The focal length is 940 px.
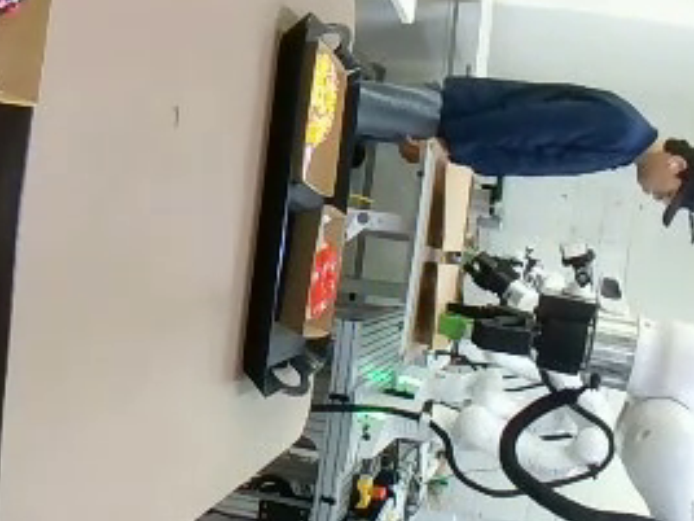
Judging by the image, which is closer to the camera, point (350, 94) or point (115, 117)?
point (115, 117)

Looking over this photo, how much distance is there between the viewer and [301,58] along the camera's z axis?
890mm

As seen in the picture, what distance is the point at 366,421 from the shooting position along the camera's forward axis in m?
2.816

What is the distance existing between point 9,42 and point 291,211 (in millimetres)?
572

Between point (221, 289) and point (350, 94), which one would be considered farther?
point (350, 94)

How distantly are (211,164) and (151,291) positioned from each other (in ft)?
0.452

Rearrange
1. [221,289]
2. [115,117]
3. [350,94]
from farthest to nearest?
[350,94]
[221,289]
[115,117]

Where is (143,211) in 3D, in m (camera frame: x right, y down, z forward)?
(-0.140, -0.035, 0.637)

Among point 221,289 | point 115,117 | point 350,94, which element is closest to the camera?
point 115,117

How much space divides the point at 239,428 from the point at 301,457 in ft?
6.155

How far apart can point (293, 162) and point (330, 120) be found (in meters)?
0.110

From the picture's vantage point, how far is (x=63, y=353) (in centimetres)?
54.6

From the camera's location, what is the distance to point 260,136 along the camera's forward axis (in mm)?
879

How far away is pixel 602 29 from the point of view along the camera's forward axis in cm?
445.3

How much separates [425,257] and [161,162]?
2.065 m

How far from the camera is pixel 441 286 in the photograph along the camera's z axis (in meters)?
2.783

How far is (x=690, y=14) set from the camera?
424.2cm

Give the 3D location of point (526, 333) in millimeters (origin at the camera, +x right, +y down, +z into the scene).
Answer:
(199, 77, 1019)

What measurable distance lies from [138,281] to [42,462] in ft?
0.521

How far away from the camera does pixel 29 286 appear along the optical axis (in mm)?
498

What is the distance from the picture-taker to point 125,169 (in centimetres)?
60.4

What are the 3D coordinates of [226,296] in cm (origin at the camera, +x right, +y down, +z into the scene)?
(-10.7, 3.2, 83.5)
